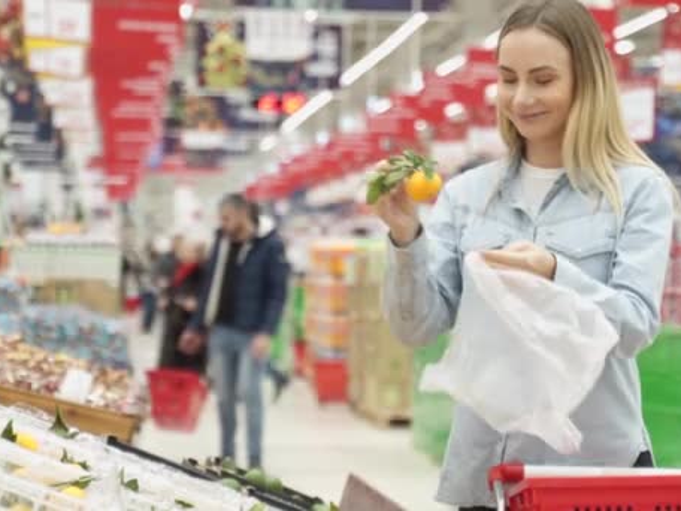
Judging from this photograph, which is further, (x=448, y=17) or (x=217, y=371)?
(x=448, y=17)

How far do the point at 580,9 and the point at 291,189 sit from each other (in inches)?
1832

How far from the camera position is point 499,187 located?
8.58ft

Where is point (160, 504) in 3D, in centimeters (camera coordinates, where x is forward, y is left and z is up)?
(236, 30, -41)

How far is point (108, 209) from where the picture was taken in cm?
4545

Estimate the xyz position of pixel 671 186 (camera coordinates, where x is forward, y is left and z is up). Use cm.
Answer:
(254, -59, 12)

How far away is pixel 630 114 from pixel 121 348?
345 inches

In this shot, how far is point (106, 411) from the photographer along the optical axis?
4.28 metres

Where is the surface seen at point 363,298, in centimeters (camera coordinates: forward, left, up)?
(1178, -19, -35)

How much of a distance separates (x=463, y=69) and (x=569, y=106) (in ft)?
49.6

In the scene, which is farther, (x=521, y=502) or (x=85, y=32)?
(x=85, y=32)

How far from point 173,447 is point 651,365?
449 cm

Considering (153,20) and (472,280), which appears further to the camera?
(153,20)

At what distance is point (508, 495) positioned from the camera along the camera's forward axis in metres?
2.07

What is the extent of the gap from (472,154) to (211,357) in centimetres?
1681

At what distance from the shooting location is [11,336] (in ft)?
19.3

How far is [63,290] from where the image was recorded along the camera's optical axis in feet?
37.6

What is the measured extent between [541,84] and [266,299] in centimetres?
621

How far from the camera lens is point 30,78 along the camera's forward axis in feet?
54.4

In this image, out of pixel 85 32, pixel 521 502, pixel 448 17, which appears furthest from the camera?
pixel 448 17

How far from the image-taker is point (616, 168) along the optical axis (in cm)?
251

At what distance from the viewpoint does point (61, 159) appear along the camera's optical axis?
90.6 ft

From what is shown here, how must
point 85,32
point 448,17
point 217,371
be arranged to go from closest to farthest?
point 217,371 < point 85,32 < point 448,17
